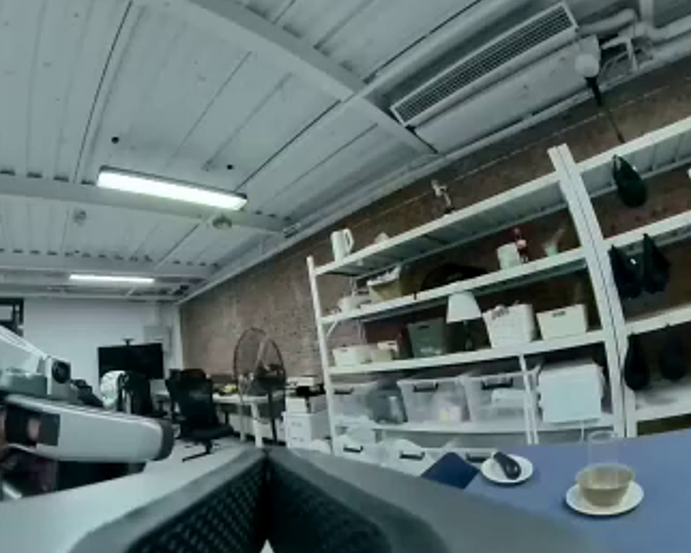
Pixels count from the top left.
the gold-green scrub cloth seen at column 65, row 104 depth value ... can't see any gold-green scrub cloth
